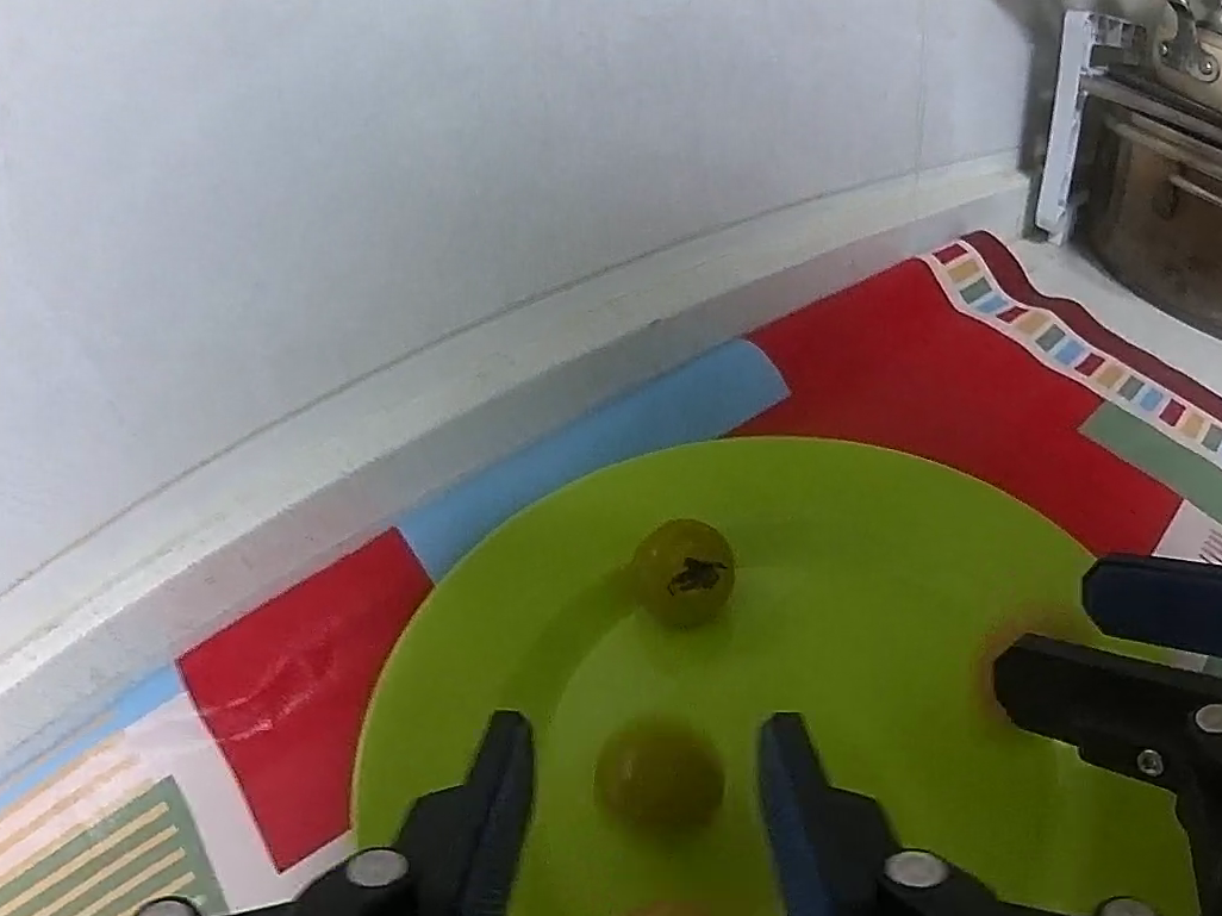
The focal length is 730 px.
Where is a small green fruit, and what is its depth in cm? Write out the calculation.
Location: (661, 772)
Edge pixels: (601, 749), (718, 807)
Apparent size = sqrt((718 - 601)^2 + (807 - 749)^2) = 131 px
Real size: about 2.9 cm
Depth = focal length * real size / apparent size = 730 * 2.9 / 131 = 16.2 cm
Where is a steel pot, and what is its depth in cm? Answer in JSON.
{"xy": [1215, 251], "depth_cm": 30.2}
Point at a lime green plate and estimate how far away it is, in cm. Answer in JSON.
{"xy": [893, 573], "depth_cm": 21.5}
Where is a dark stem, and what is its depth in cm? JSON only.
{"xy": [685, 573], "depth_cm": 19.8}
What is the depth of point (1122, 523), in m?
0.234
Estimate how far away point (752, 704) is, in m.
0.192
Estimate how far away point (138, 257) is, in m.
0.147
